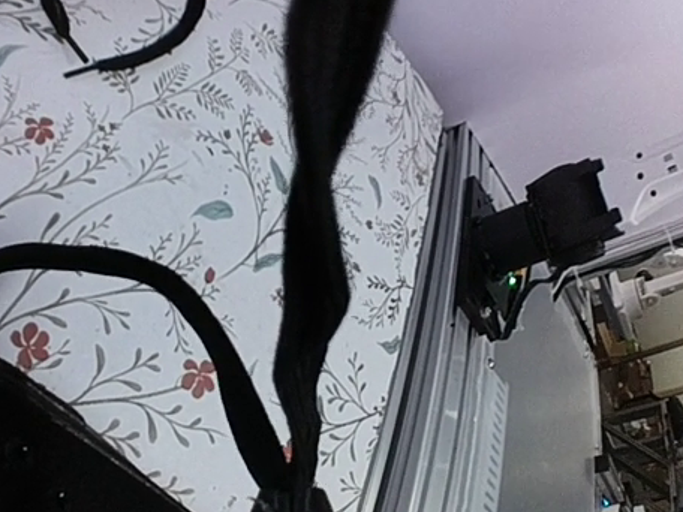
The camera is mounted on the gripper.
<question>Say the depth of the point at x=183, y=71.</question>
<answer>10.1 in</answer>
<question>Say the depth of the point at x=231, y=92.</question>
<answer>11.2 in</answer>
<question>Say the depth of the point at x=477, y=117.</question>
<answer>25.5 in</answer>
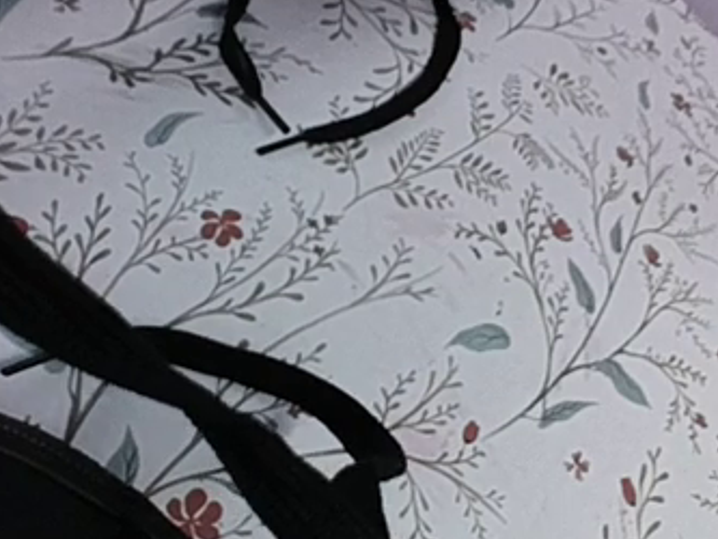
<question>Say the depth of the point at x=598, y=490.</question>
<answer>9.3 in</answer>
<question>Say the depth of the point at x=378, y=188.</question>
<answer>10.1 in</answer>
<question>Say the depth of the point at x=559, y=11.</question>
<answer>15.2 in</answer>
